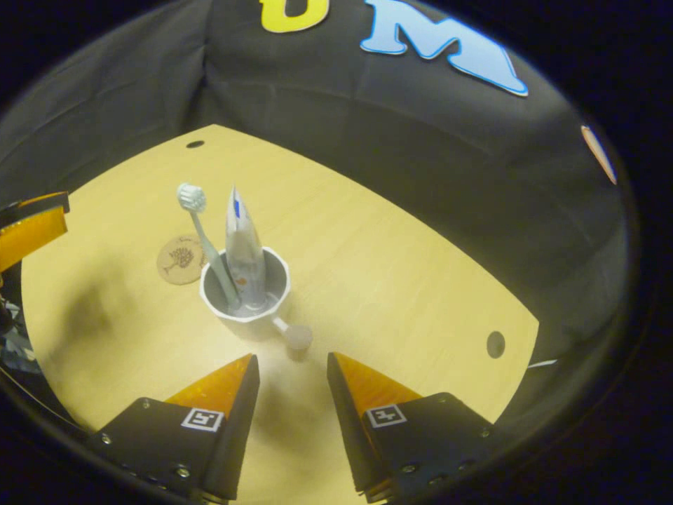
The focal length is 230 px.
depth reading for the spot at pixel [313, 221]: 0.38 metres.
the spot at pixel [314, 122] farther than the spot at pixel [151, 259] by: 0.30 metres.
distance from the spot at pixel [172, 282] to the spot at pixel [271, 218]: 0.20 metres.
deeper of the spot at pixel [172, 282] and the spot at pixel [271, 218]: The spot at pixel [271, 218].
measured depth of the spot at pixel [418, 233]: 0.40 metres.
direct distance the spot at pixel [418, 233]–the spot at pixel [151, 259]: 0.45 metres.
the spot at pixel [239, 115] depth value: 0.73 metres.
